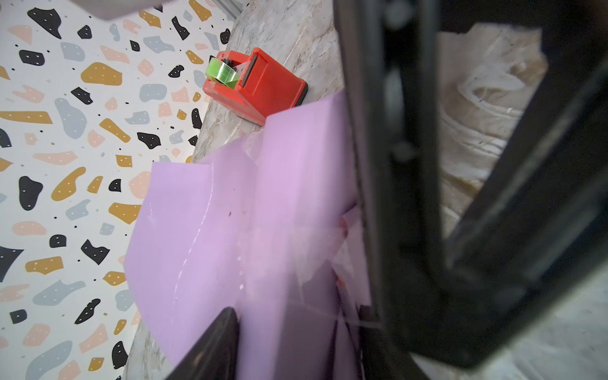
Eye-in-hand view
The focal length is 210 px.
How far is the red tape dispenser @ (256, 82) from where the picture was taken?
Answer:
21.3 cm.
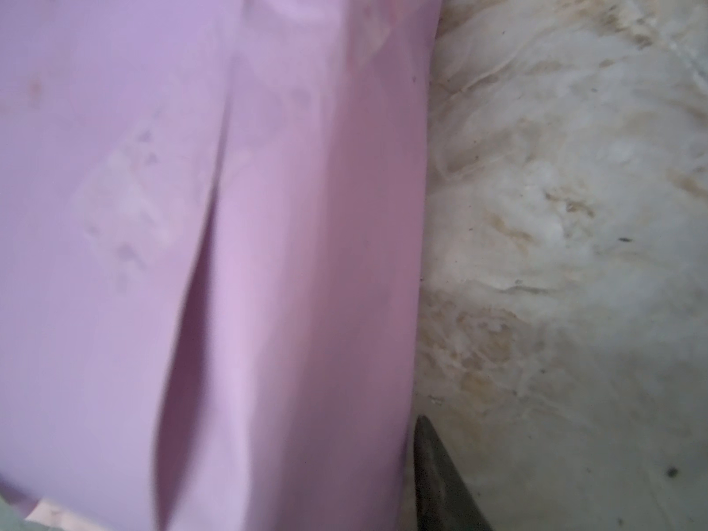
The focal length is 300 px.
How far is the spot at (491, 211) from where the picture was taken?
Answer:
10.3 cm.
